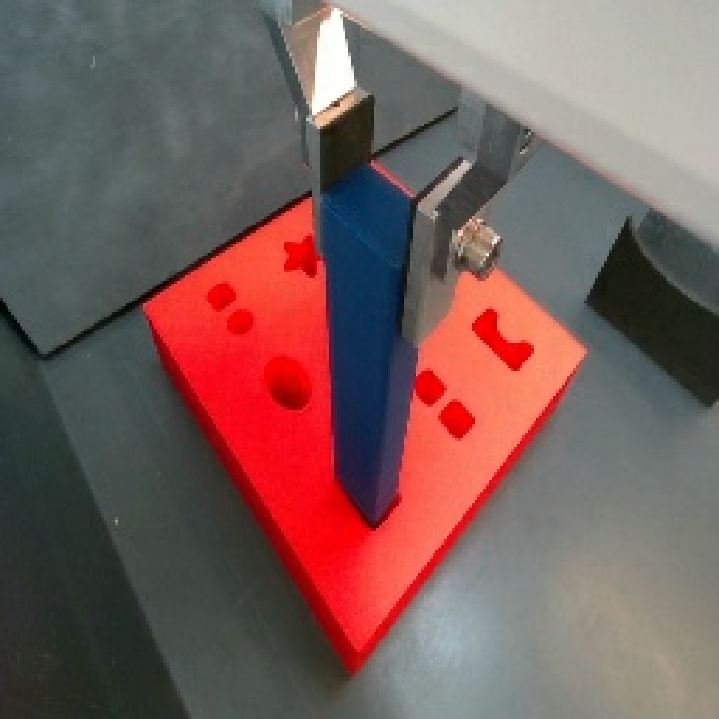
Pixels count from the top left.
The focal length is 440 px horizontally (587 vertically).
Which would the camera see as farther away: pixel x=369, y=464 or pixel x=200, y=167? pixel x=200, y=167
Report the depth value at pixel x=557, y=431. about 13.4 inches
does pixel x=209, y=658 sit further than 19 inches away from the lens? nope
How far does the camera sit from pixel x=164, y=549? about 11.1 inches
